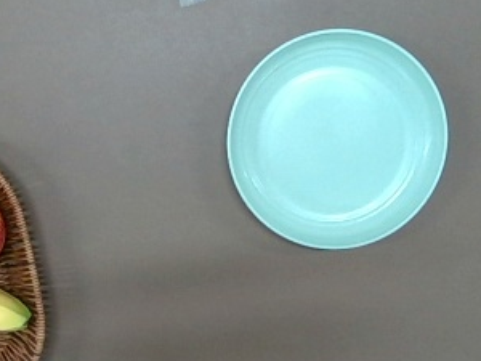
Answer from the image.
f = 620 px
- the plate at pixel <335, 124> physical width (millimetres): 195
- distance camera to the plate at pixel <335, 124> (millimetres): 572
